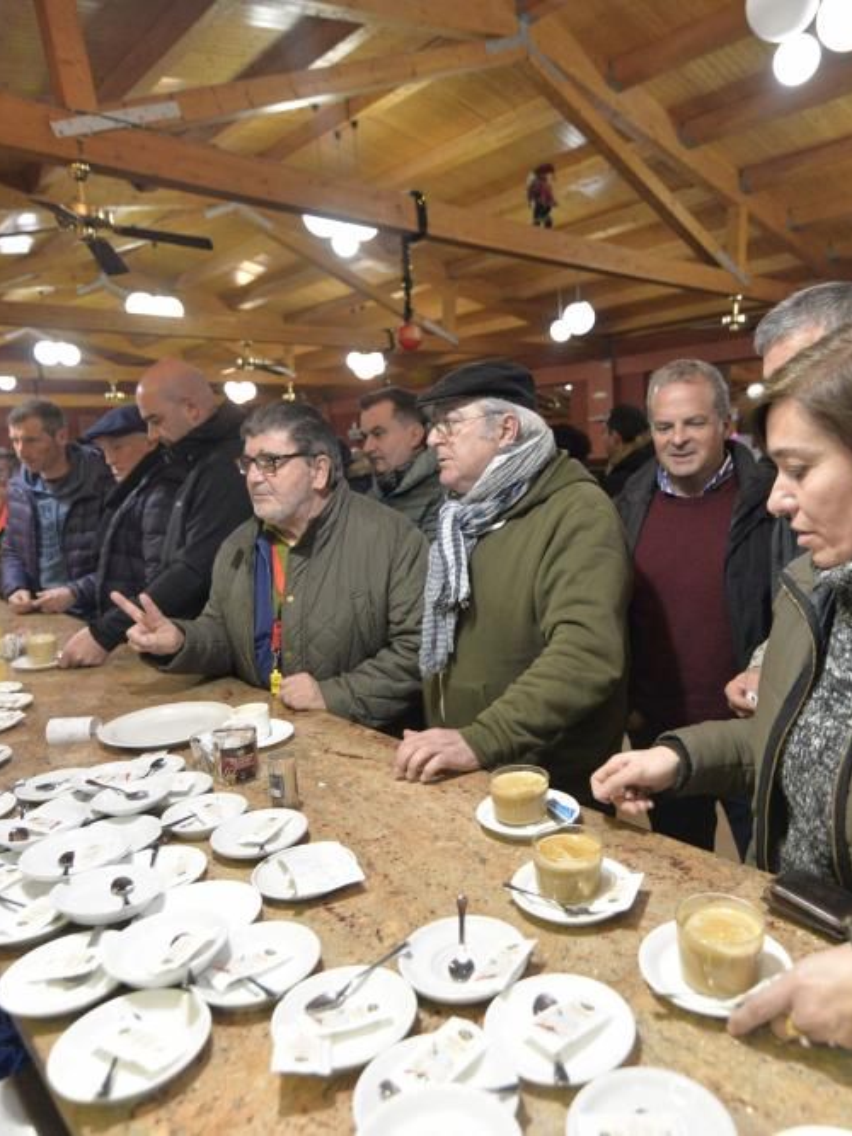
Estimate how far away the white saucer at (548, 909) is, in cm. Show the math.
Opposite edges: (504, 887), (644, 879)
Physical size ≈ 22.1 cm
Size in pixels = √((644 − 504)² + (887 − 879)²) = 140 px
Focal length ≈ 750 px
Depth = focal length × physical size / size in pixels = 750 × 22.1 / 140 = 118.4 cm
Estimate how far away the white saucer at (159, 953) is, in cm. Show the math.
Opposite edges: (103, 955), (225, 941)
Physical size ≈ 17.4 cm
Size in pixels = √((225 − 103)² + (955 − 941)²) = 123 px
Depth = focal length × physical size / size in pixels = 750 × 17.4 / 123 = 106.1 cm
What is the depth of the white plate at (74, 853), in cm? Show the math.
Opposite edges: (19, 870), (124, 834)
Physical size ≈ 19.6 cm
Size in pixels = √((124 − 19)² + (870 − 834)²) = 111 px
Depth = focal length × physical size / size in pixels = 750 × 19.6 / 111 = 132.4 cm
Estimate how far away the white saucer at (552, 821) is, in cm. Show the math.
Opposite edges: (475, 823), (582, 811)
Physical size ≈ 20.8 cm
Size in pixels = √((582 − 475)² + (823 − 811)²) = 108 px
Depth = focal length × physical size / size in pixels = 750 × 20.8 / 108 = 144.4 cm
